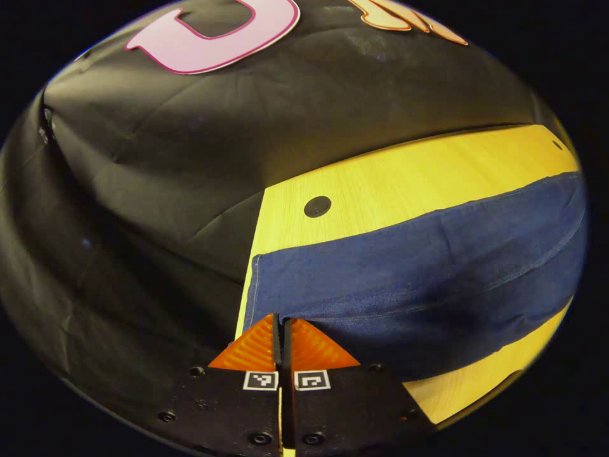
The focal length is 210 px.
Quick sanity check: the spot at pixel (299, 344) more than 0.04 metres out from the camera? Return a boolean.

True

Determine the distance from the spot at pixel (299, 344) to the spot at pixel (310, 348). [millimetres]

Around 7 millimetres

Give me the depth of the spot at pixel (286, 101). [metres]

Around 0.190 metres

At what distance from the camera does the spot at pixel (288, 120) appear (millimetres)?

Around 213 millimetres

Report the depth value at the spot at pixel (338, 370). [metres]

Around 0.060 metres

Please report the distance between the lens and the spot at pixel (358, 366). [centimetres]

Around 6.2 centimetres

